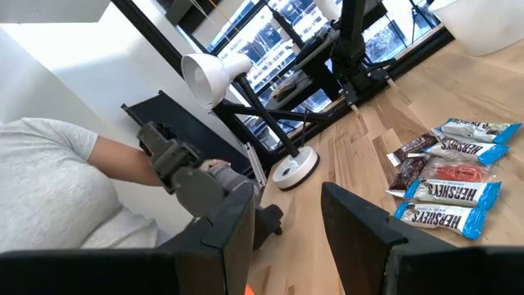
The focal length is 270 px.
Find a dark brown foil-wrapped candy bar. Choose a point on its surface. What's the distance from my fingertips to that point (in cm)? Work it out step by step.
Where the fingertips would meet: at (292, 194), depth: about 10.9 cm
Dark brown foil-wrapped candy bar: at (413, 164), depth: about 36.8 cm
Ahead = object depth - fingertip depth = 36.8 - 10.9 = 25.9 cm
Right of the fingertips: about 19.2 cm
Down from the fingertips: about 0.3 cm
Straight-line distance = sqrt(ahead^2 + right^2 + down^2) = sqrt(25.9^2 + 19.2^2 + 0.3^2) = 32.2 cm
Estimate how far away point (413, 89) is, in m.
0.56
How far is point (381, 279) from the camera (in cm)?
6.2
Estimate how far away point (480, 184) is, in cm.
27.4
